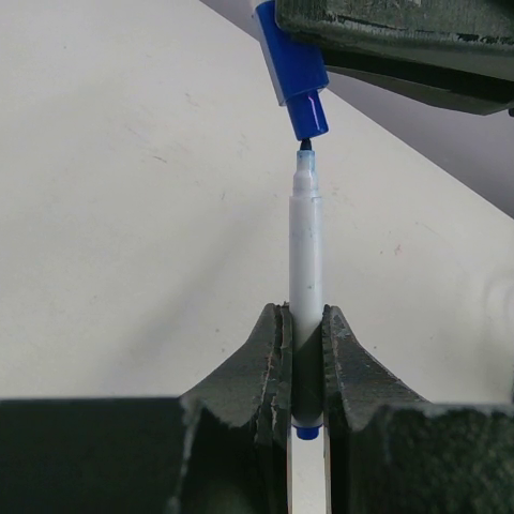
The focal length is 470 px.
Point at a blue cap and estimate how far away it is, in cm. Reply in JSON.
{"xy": [295, 63], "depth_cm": 11.7}
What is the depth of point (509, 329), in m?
0.516
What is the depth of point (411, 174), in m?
0.611
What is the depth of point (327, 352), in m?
0.108
